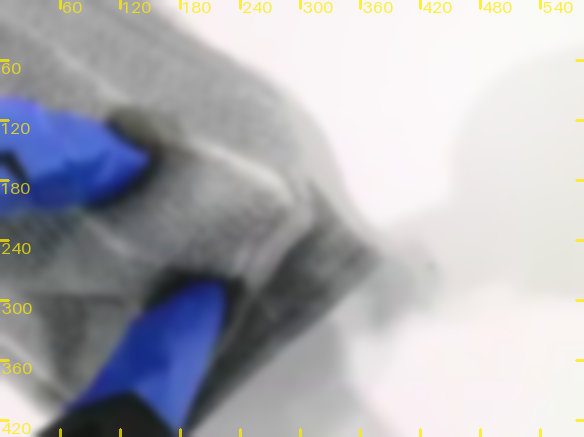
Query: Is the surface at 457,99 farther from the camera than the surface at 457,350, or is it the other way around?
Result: surface at 457,350
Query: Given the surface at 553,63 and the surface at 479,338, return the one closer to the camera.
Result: surface at 553,63
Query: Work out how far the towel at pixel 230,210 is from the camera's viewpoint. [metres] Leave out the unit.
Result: 0.146
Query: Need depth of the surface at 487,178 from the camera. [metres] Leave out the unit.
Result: 0.151
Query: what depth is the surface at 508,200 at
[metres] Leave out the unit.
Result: 0.152
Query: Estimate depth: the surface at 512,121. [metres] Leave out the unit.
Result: 0.145
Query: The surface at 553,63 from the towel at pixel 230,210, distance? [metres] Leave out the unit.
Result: 0.066
